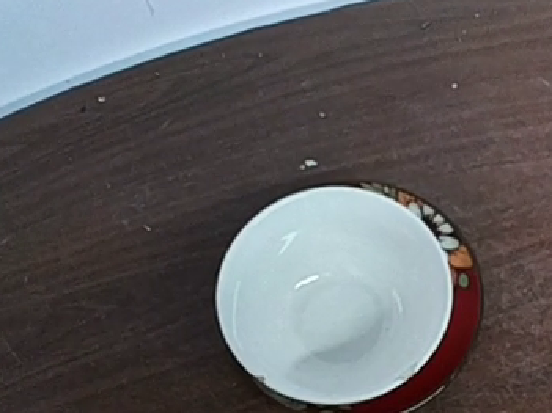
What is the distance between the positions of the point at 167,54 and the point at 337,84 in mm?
171

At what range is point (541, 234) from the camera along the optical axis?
0.326 metres

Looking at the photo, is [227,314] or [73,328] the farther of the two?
[73,328]

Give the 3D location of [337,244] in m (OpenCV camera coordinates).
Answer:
(0.034, 0.021, 0.294)

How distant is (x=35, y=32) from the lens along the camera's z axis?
0.460 metres

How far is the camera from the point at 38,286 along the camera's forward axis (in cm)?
37.3

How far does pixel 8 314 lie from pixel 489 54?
1.467 ft

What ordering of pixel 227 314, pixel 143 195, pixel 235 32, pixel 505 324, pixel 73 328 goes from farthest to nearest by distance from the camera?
pixel 235 32
pixel 143 195
pixel 73 328
pixel 505 324
pixel 227 314

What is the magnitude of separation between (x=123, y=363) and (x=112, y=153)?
18.0 cm

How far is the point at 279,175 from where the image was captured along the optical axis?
387mm

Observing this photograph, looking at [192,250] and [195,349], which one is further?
[192,250]

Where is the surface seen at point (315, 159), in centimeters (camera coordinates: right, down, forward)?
(2.9, -3.5, 38.9)

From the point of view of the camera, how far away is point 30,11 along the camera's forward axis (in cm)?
44.3

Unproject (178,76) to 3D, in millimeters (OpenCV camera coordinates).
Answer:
(-90, -118, 467)

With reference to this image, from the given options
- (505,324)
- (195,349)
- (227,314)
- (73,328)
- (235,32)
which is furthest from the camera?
(235,32)

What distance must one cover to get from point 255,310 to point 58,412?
0.536 feet

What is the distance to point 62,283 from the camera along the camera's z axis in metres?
0.370

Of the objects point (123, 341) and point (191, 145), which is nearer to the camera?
point (123, 341)

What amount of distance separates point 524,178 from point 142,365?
29.5cm

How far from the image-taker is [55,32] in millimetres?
467

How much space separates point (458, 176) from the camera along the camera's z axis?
1.189 ft

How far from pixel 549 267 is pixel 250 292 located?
196 millimetres

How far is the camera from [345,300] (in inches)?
11.72
